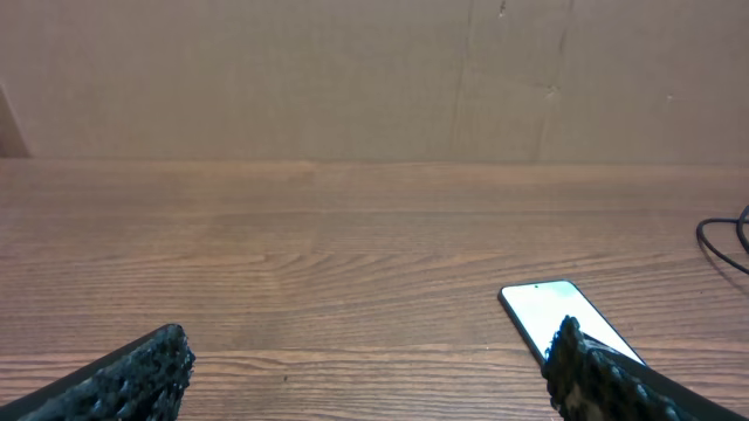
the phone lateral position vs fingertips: Right: 5.7 inches
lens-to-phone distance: 13.3 inches
